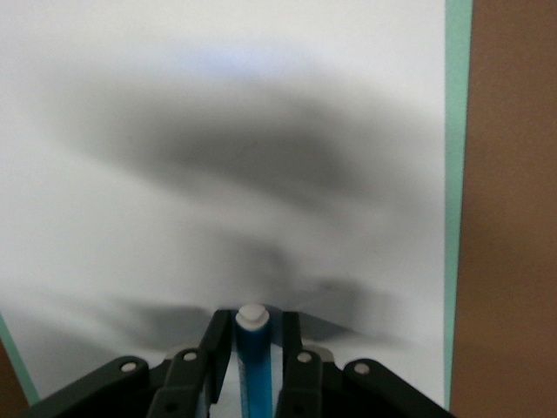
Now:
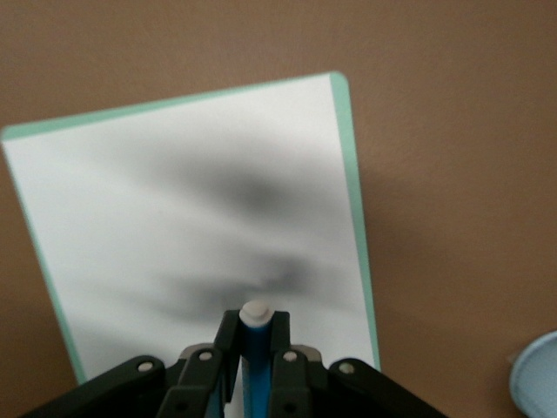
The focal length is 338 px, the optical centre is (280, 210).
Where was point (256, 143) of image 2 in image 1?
[295, 26]
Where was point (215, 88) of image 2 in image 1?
out of view
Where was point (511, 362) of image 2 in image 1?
out of view
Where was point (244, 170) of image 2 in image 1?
[273, 75]
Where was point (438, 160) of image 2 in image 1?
out of view
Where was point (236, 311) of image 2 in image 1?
on the gripper
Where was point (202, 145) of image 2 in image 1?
[201, 26]
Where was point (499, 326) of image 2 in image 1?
out of view
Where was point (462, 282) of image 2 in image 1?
out of view
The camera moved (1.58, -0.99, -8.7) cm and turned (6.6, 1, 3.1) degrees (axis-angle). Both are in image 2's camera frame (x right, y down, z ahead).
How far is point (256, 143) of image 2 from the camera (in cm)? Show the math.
Same point in image 1: (295, 26)
Lens distortion: small
With the camera's turn undone = (295, 26) rotated by (-6.6, -1, -3.1) degrees = (280, 73)
Shift in y = 73 - 143 = -70 px
Pixels from centre = 73 - 210 = -137 px
Depth = (focal length * move down - pixels from centre * move ahead) / shift = (338 * (-0.99) - (-137) * (-8.7)) / (-70) = (-334.62 - 1191.9) / (-70) = -1526.52 / (-70) = 21.8 cm
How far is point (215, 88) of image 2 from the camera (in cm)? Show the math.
Same point in image 1: out of view, so can't triangulate
Estimated depth ≈ 21.1 cm
